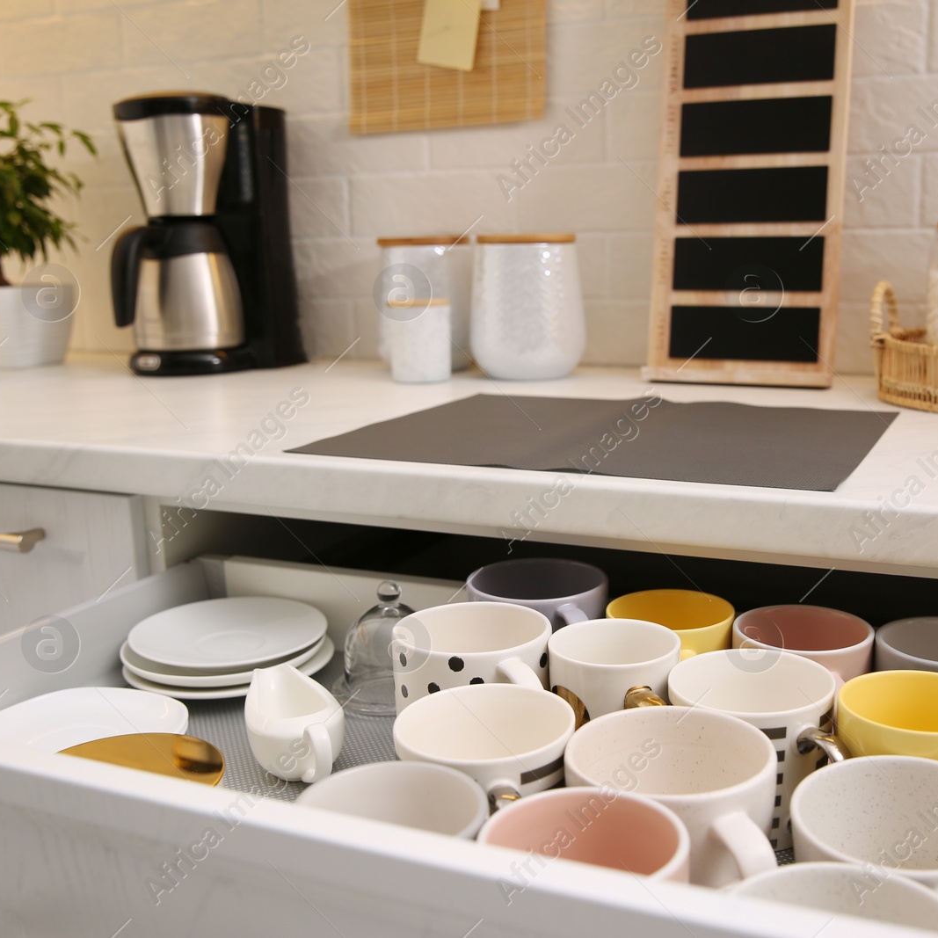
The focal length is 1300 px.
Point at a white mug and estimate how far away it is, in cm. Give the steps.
Location: (690, 780)
Edges: (555, 698), (772, 832)
Apparent size = sqrt((772 - 555)**2 + (832 - 698)**2) = 255 px
Real size ~ 12.4 cm
Depth = focal length * real size / apparent size = 1300 * 12.4 / 255 = 63.2 cm
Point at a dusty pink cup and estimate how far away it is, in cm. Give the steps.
Location: (594, 832)
Edges: (493, 818), (690, 846)
Apparent size = sqrt((690 - 493)**2 + (846 - 818)**2) = 199 px
Real size ~ 8.9 cm
Depth = focal length * real size / apparent size = 1300 * 8.9 / 199 = 58.1 cm
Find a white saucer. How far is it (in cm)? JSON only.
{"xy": [83, 716], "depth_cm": 78.6}
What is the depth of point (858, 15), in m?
1.152
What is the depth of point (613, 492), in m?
0.776
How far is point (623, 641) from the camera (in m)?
0.749
